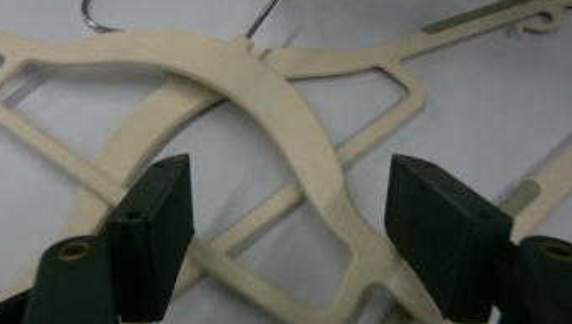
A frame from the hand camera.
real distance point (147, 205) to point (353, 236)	7.4 cm.
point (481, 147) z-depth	14.5 cm.
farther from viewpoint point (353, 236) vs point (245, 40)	Point (245, 40).
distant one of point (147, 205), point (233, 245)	Point (233, 245).
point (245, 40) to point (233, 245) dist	9.2 cm.
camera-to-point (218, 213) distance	12.4 cm.
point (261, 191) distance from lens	12.9 cm.
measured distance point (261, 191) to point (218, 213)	1.7 cm.
